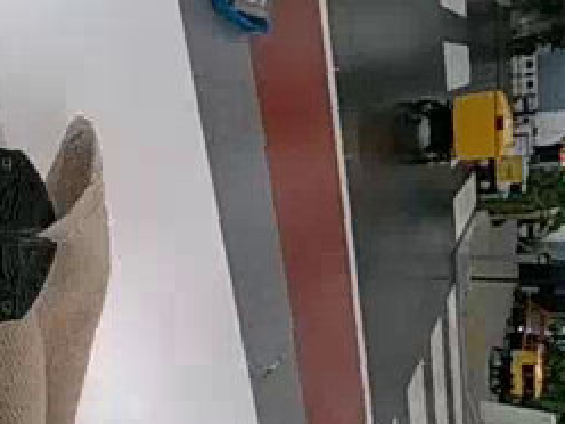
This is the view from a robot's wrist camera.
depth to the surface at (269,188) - 2.21 m
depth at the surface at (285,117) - 2.39 m
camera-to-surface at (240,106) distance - 2.02 m
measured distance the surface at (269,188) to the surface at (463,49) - 6.03 m
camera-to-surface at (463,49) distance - 7.25 m
